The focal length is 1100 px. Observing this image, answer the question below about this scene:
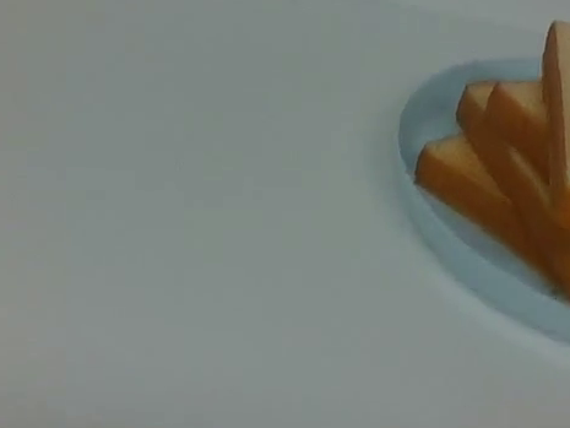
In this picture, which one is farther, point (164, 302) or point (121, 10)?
point (121, 10)

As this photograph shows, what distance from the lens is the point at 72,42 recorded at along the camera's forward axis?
0.484 metres

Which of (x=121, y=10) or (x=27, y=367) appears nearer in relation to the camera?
(x=27, y=367)

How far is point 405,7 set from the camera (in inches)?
22.54

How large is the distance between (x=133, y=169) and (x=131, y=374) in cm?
10.6

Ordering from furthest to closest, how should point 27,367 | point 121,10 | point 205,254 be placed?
1. point 121,10
2. point 205,254
3. point 27,367

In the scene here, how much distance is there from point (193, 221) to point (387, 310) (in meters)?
0.077

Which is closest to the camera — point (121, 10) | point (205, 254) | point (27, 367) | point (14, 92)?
point (27, 367)

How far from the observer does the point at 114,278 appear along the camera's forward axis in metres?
0.367

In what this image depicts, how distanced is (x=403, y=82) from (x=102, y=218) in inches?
7.17

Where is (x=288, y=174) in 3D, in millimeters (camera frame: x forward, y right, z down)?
(434, 1, -15)

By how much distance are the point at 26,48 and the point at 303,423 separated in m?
0.224

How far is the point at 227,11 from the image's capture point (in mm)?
536

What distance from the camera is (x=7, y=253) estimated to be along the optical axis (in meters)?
0.367

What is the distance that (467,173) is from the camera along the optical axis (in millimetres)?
424

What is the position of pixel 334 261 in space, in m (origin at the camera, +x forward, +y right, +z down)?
(0.396, 0.018, 0.017)

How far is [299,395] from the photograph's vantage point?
13.40 inches

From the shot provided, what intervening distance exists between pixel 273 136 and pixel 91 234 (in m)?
0.102

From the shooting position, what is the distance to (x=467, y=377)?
36.1 cm

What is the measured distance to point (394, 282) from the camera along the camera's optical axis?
39.3 centimetres

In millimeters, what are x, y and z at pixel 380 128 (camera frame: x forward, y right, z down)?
(477, 41, -37)

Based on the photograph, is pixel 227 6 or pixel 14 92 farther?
pixel 227 6

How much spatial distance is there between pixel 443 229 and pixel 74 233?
0.129 meters
